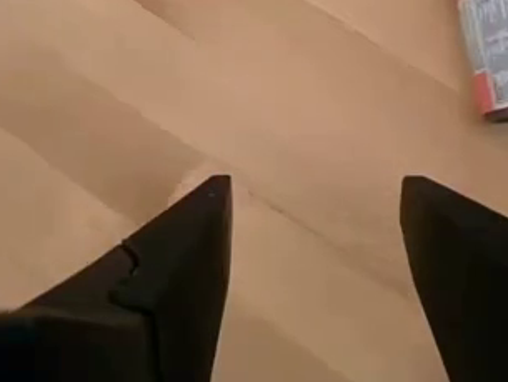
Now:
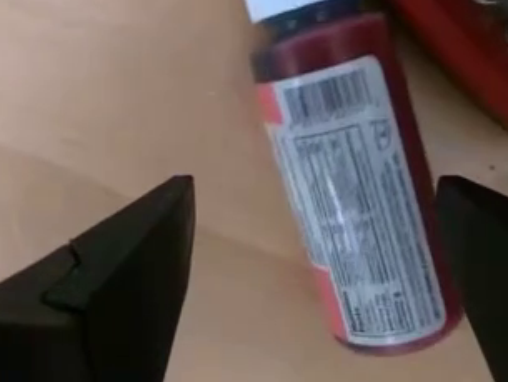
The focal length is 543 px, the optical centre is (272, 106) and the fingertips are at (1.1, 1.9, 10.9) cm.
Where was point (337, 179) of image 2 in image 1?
[495, 15]
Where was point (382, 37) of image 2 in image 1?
out of view
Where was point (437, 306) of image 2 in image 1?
out of view
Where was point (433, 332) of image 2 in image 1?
out of view
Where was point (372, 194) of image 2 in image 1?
out of view
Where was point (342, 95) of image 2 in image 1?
out of view
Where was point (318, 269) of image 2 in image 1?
[479, 73]
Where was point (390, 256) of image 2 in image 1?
out of view
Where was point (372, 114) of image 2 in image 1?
out of view
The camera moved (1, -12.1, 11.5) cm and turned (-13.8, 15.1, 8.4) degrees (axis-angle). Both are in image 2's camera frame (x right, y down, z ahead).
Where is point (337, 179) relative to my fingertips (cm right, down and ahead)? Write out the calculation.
In image 1: (495, 15)
Lens distortion: small
Without the rotation = (495, 15) rotated by (13.8, -15.1, -8.4) degrees = (326, -139)
Parallax in y = -139 − 179 = -318 px
Pixels from centre = -139 − 106 = -245 px
Depth = (focal length × move down − pixels from centre × move ahead) / parallax = (543 × (-12.1) − (-245) × 11.5) / (-318) = (-6570.3 − (-2817.5)) / (-318) = -3752.8 / (-318) = 11.8 cm
Right of the camera = (x − centre x) × depth / focal length = (337 − 272) × 11.8 / 543 = 1.4 cm
Down from the camera = (y − centre y) × depth / focal length = (179 − 106) × 11.8 / 543 = 1.6 cm
From the fingertips = (right, down, depth) − fingertips = (1.4, 1.6, 11.8) − (1.1, 1.9, 10.9) = (0.3, -0.3, 0.9) cm
Is that point where the fingertips would close? maybe
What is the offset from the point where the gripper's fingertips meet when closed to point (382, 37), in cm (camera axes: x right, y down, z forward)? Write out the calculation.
In image 1: out of view, so can't triangulate
Depth by eye ≈ 11.9 cm
Right of the camera = (x − centre x) × depth / focal length = (382 − 272) × 11.9 / 543 = 2.4 cm
Down from the camera = (y − centre y) × depth / focal length = (37 − 106) × 11.9 / 543 = -1.5 cm
From the fingertips = (right, down, depth) − fingertips = (2.4, -1.5, 11.9) − (1.1, 1.9, 10.9) = (1.3, -3.4, 1.0) cm
Is that point where the fingertips would close? no
